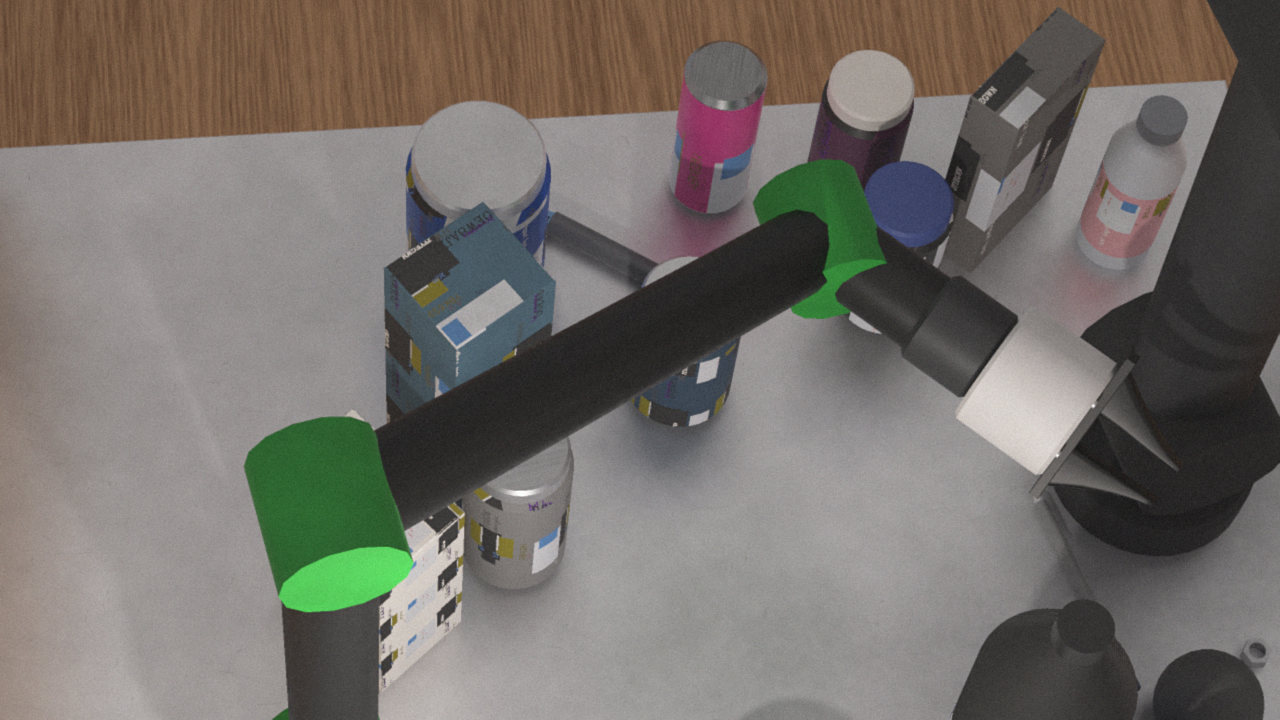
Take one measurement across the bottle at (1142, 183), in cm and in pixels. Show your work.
True span ≈ 5.0 cm
Edge pixels: (1100, 166), (1172, 196)
Span in pixels = √((1172 - 1100)² + (196 - 166)²) = 78 px
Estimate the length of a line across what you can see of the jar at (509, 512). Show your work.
True span ≈ 6.1 cm
Edge pixels: (465, 512), (568, 512)
Span in pixels = 568 - 465 = 103 px
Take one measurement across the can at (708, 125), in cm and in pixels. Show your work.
True span ≈ 5.1 cm
Edge pixels: (677, 121), (756, 133)
Span in pixels = √((756 - 677)² + (133 - 121)²) = 80 px
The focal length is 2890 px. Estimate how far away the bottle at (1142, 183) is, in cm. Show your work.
Depth = focal length · true span / span in pixels = 2890 · 5.0 / 78 = 185.3 cm
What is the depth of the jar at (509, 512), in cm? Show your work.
Depth = focal length · true span / span in pixels = 2890 · 6.1 / 103 = 171.2 cm
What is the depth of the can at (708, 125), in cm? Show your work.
Depth = focal length · true span / span in pixels = 2890 · 5.1 / 80 = 184.2 cm
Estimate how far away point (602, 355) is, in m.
1.40
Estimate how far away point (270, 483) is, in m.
1.26
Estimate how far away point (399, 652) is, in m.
1.73
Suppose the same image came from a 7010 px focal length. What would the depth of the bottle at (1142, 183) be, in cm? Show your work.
Depth = focal length · true span / span in pixels = 7010 · 5.0 / 78 = 449.4 cm
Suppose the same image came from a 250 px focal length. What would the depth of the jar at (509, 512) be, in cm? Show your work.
Depth = focal length · true span / span in pixels = 250 · 6.1 / 103 = 14.8 cm
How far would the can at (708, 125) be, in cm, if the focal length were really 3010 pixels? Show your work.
Depth = focal length · true span / span in pixels = 3010 · 5.1 / 80 = 191.9 cm
